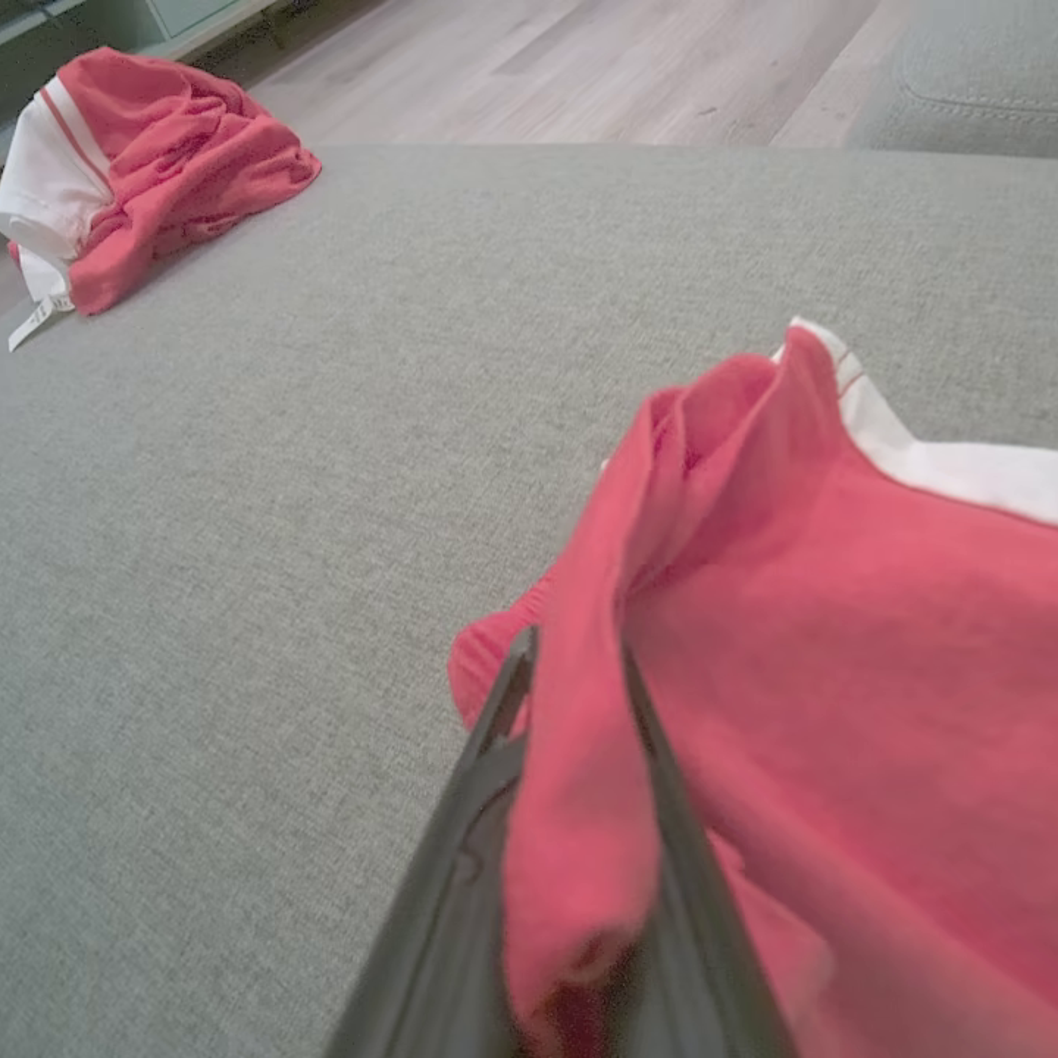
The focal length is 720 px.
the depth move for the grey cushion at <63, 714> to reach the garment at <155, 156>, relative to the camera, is farther
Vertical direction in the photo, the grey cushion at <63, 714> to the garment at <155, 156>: up.
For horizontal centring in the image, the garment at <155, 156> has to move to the right.
